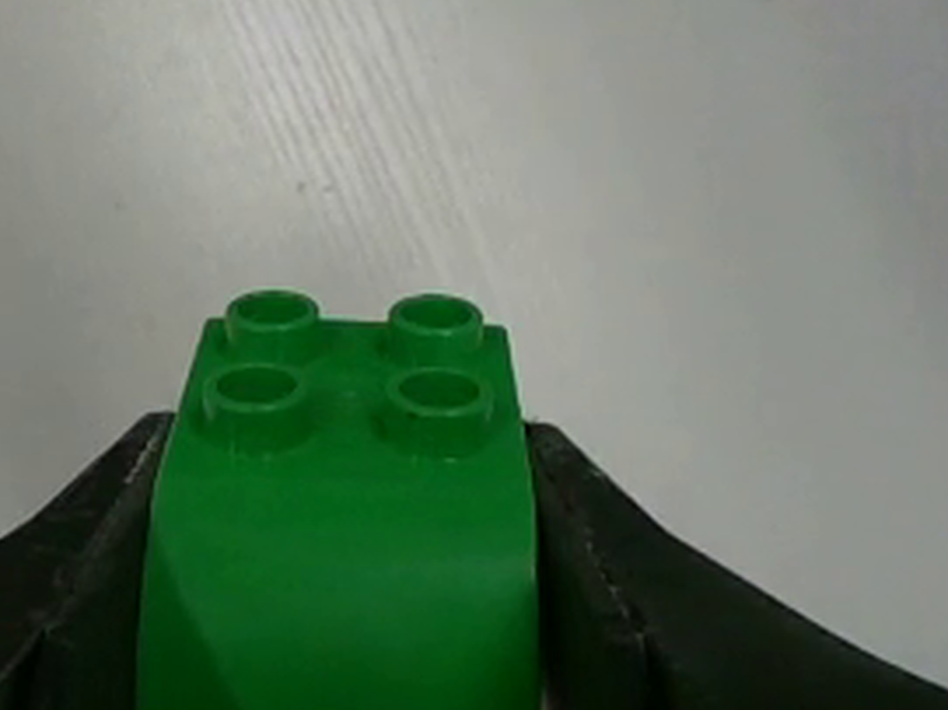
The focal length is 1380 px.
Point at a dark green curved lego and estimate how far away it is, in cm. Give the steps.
Position in the image: (341, 540)
Endpoints: (149, 533), (533, 549)
Span in the image = √((533 - 149)² + (549 - 533)²) = 384 px
Real span ≈ 3.1 cm
Distance from the camera = focal length × real span / span in the image = 1380 × 3.1 / 384 = 11.1 cm
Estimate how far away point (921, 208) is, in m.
0.437
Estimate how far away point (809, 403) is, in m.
0.410
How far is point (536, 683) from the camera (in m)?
0.109
